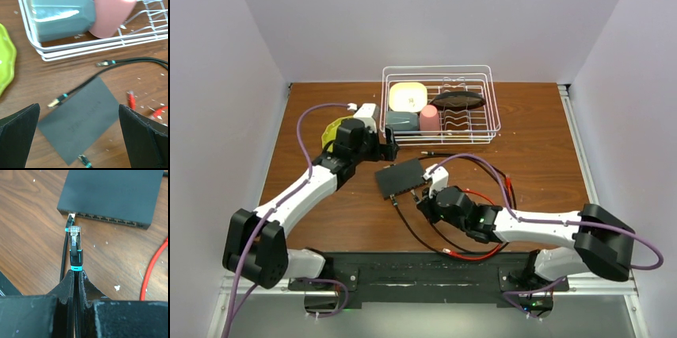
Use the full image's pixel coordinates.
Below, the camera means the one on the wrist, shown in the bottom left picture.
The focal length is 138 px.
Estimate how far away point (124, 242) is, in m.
0.231
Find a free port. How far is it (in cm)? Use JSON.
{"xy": [110, 219], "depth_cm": 22.4}
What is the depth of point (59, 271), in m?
0.251
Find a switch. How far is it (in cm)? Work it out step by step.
Position in the image: (113, 194)
Opposite edges: (65, 182), (156, 200)
Size in the image = sqrt((156 - 65)^2 + (200 - 182)^2) = 93 px
Physical size ≈ 15.7 cm
Depth = focal length * physical size / size in the image = 138 * 15.7 / 93 = 23.3 cm
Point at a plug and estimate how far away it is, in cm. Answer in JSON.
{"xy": [75, 241], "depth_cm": 12.4}
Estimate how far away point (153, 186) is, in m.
0.210
